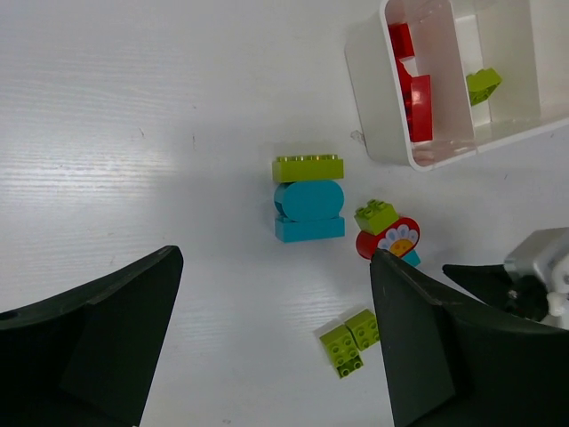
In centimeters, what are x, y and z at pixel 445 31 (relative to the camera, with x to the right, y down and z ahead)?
(15.0, -17.2, 32.1)

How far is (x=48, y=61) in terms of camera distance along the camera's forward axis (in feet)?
0.939

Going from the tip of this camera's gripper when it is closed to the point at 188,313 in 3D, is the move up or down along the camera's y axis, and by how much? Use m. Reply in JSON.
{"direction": "down", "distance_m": 0.080}

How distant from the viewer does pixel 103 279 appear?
0.105 m

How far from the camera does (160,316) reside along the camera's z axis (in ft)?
0.420

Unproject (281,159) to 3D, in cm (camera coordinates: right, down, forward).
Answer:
(-0.3, -5.4, 32.9)

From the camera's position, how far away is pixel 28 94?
0.937 feet

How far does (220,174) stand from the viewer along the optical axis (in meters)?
0.337

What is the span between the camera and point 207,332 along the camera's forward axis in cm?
35.5

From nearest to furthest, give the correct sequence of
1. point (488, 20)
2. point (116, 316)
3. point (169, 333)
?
point (116, 316)
point (169, 333)
point (488, 20)

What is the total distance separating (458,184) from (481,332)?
397 mm

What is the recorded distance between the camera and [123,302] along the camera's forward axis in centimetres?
10.0

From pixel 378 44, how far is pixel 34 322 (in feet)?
0.967

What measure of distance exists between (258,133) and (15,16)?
0.704ft

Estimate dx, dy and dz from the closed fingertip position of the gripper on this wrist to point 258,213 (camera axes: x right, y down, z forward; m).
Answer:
(-0.020, -0.019, 0.203)

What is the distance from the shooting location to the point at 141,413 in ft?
0.378

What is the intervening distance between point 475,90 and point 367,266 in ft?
0.709

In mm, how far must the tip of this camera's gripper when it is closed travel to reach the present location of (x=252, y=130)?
216

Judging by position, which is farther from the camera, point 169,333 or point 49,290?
point 169,333

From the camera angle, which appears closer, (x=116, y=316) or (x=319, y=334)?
(x=116, y=316)

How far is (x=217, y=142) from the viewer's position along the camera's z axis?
1.090 ft

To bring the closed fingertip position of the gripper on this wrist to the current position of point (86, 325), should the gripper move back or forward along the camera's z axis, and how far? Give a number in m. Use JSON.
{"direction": "back", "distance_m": 0.067}

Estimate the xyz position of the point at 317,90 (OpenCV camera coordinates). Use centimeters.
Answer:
(3.4, -12.7, 35.2)

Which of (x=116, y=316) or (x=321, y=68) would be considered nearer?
(x=116, y=316)

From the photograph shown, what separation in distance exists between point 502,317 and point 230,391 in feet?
1.162

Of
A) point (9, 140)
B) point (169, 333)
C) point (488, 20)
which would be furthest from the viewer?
point (488, 20)

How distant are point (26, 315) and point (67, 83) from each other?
0.285 m
